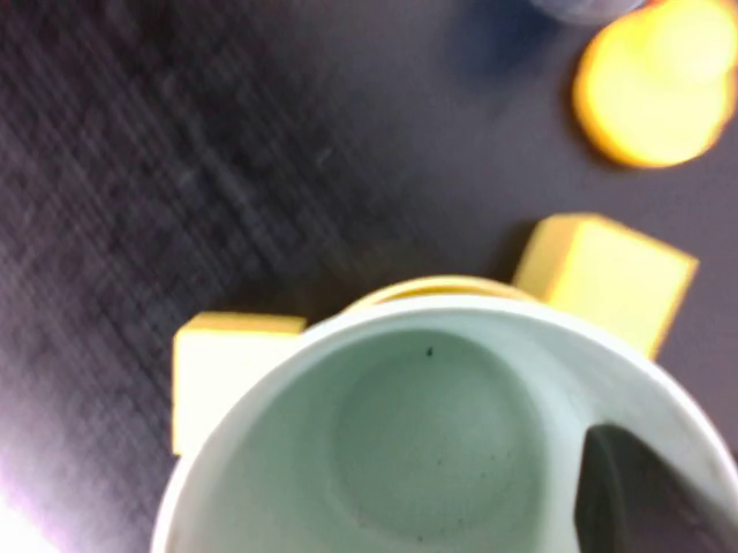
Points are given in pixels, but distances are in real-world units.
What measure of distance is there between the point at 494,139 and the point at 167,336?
131 mm

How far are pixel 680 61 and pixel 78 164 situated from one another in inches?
7.68

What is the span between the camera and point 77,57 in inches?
9.01

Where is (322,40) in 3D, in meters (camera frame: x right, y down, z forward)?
(-0.013, -0.082, 0.235)

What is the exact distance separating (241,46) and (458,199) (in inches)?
3.51

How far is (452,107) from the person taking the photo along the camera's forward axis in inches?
9.44

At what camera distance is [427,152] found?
240 mm

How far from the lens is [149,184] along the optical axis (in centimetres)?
23.4

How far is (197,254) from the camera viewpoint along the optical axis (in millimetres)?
237

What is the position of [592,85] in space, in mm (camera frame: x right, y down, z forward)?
(78, -67, 235)

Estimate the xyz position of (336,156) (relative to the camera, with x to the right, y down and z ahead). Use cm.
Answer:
(-0.8, -4.4, 23.8)

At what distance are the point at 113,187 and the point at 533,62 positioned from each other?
0.148 m

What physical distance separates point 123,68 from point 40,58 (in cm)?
2.6

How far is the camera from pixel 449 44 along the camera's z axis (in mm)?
238

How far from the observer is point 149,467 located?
24.3 cm

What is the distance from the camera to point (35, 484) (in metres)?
0.242

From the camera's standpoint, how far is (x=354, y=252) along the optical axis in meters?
0.241

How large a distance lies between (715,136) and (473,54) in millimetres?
91
